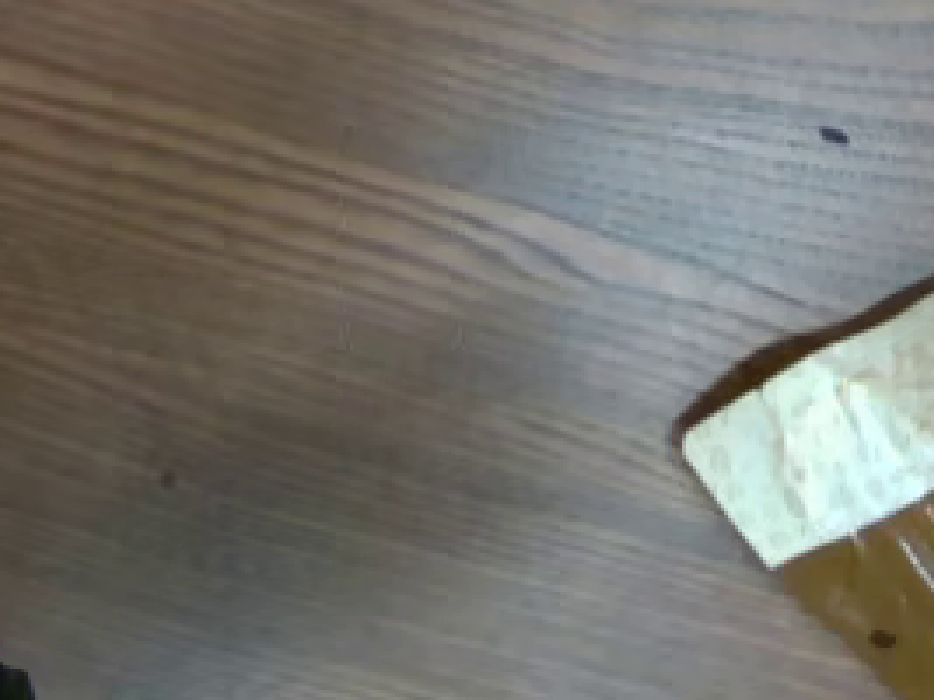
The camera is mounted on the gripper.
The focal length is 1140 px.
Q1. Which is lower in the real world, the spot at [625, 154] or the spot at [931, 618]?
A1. The spot at [625, 154].

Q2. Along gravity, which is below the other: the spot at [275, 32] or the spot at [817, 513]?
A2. The spot at [275, 32].

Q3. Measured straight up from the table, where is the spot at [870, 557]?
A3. Approx. 3.1 centimetres.

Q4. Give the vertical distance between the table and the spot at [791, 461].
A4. Approx. 2.3 centimetres.

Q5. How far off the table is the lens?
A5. Approx. 31.1 centimetres.

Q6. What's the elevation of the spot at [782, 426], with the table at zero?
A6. Approx. 2.0 centimetres.

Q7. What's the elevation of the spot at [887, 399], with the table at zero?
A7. Approx. 2.8 centimetres.

